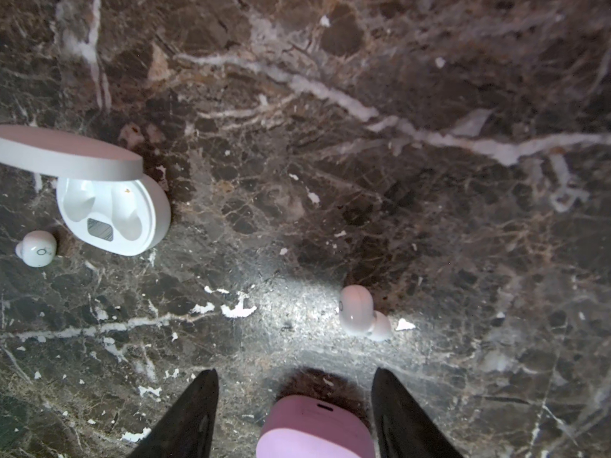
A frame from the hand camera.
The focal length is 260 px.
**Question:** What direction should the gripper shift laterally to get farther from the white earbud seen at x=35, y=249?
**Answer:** right

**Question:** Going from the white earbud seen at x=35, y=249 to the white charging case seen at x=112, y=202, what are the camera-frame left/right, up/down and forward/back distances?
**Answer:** 0.065 m right, 0.022 m up, 0.028 m back

